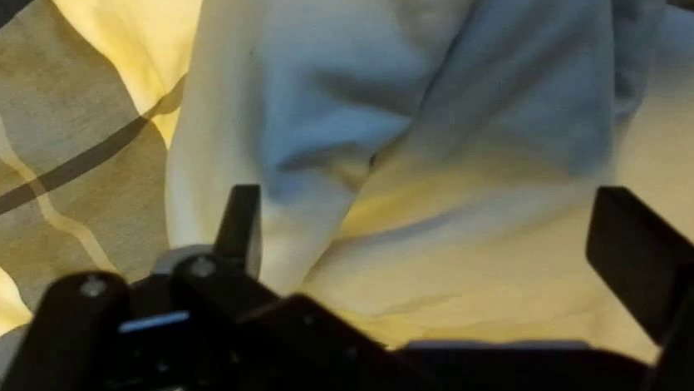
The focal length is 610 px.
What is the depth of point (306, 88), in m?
0.18
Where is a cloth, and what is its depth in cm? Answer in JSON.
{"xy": [433, 5], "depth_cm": 17.3}
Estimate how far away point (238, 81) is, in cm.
19.4
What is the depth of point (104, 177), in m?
0.32
